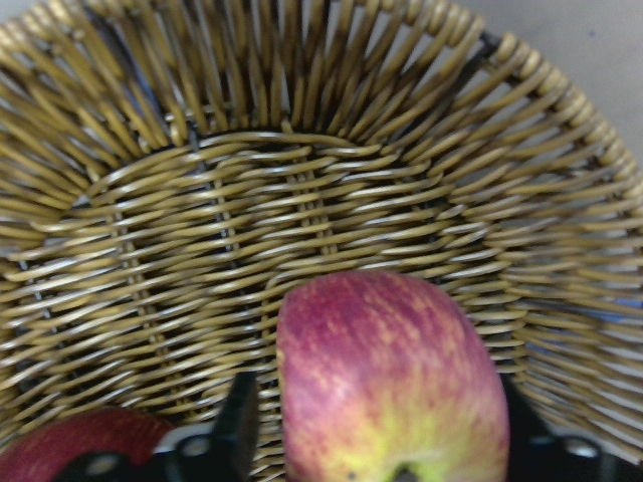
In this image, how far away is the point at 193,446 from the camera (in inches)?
4.27

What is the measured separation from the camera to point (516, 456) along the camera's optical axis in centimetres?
11.8

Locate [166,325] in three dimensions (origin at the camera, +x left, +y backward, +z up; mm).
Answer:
(52, -153, -27)

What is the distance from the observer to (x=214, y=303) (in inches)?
6.06

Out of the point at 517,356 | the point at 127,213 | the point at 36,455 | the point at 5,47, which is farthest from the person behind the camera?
the point at 517,356

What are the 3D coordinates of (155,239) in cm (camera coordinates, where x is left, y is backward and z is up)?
(5.3, -14.7, 0.1)

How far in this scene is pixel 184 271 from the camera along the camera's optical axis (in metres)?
0.150

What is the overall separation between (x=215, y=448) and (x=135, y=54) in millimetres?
96

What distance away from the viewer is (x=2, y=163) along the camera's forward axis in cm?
11.9

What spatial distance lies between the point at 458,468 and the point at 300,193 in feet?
0.289

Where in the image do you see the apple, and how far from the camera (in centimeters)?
(392, 373), 10.0 centimeters

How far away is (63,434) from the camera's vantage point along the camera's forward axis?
5.04 inches

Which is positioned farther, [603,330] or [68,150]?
[603,330]

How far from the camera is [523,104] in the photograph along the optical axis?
0.117 meters

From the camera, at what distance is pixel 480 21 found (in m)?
0.105

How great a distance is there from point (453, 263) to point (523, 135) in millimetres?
51

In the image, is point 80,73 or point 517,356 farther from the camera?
point 517,356

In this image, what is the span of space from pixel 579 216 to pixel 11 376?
0.184 m
